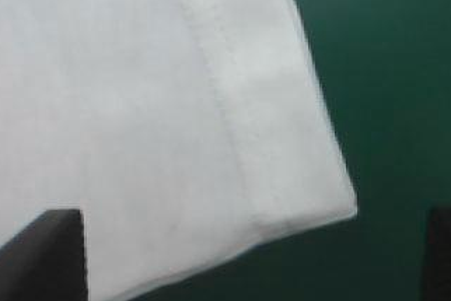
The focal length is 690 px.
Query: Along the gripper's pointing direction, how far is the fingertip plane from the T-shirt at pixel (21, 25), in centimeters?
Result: Something like 4.7 cm.
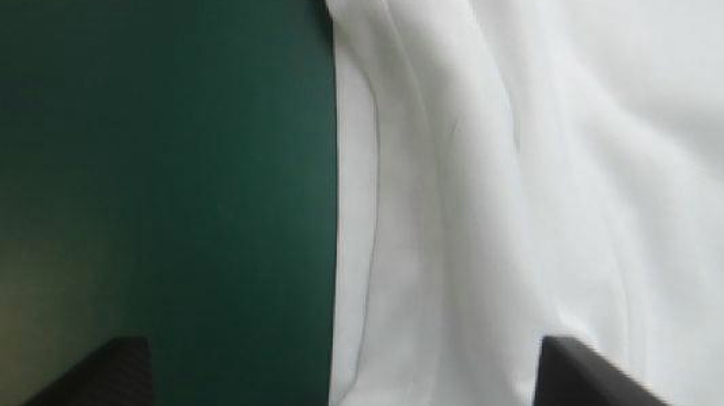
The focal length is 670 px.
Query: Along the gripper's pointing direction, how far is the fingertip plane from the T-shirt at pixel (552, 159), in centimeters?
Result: Something like 9.1 cm.
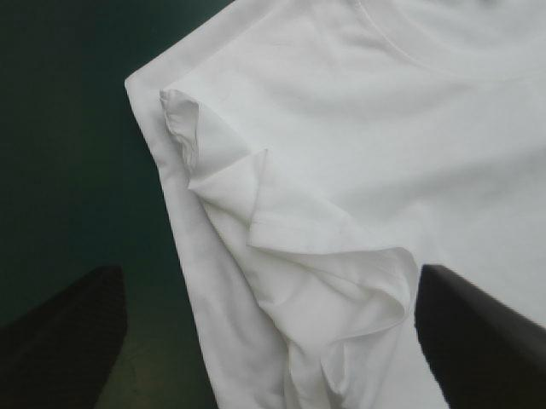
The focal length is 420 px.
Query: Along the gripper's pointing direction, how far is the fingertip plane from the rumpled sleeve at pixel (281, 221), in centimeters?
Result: Something like 12.5 cm.
